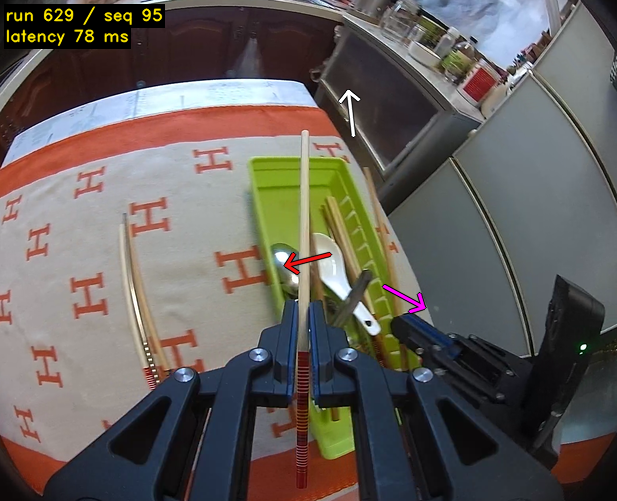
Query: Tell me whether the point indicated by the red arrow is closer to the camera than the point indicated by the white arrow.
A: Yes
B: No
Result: A
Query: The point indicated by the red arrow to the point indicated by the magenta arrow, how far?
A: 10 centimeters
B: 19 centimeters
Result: B
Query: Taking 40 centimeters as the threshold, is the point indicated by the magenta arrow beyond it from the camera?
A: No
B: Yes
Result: A
